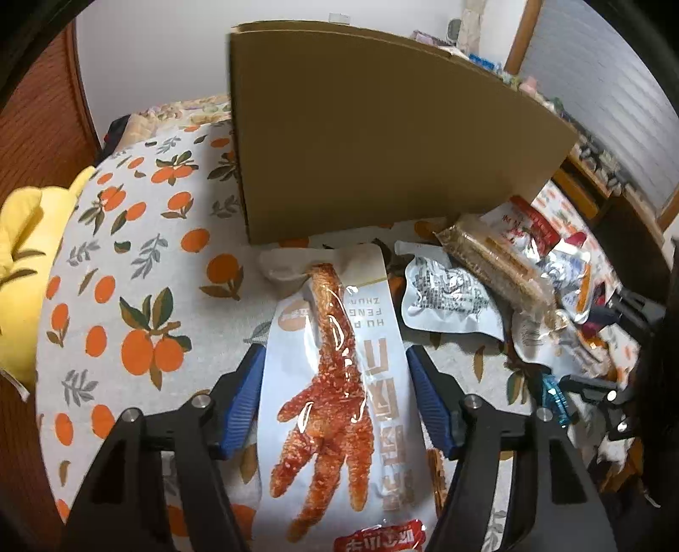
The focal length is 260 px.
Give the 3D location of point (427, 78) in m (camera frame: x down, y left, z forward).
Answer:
(-0.092, -0.041, 0.086)

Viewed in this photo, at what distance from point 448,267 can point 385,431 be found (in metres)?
0.103

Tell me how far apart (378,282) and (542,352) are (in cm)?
12.6

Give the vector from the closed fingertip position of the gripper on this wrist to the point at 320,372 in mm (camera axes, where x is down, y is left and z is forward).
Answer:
(4, 7, -23)

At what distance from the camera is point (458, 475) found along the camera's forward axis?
0.160 feet

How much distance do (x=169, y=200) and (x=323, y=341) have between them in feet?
0.549

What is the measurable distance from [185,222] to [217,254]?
4.3 cm

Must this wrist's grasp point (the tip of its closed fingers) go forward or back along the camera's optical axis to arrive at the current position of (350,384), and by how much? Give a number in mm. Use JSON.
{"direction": "back", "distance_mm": 28}

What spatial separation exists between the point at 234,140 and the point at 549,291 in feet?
0.681

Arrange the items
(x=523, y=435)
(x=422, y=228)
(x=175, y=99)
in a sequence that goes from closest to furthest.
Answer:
(x=523, y=435) < (x=422, y=228) < (x=175, y=99)

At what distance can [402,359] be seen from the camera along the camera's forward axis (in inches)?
4.37

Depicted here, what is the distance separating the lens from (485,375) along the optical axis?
134 millimetres

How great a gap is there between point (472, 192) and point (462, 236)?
6.7cm

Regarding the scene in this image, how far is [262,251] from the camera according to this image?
0.516 feet

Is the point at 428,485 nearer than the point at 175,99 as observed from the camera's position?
Yes

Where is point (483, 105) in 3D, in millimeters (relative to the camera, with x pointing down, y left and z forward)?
(-99, -82, 104)

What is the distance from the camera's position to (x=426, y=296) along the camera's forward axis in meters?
0.137

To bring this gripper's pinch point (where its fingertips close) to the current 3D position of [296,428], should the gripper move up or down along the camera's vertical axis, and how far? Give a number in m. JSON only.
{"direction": "down", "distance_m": 0.024}

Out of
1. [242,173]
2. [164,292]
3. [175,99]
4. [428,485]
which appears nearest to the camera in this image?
[428,485]

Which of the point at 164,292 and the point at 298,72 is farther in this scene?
the point at 164,292

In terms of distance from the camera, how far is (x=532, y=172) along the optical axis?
181 millimetres

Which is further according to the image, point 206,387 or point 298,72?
point 206,387

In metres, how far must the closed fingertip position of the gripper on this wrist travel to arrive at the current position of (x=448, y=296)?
0.069

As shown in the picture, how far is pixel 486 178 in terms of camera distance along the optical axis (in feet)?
0.558

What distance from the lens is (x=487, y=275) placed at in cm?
14.3

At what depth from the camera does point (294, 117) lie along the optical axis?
0.299 ft

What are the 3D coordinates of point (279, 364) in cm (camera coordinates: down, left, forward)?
(3.7, 2.7, 11.2)
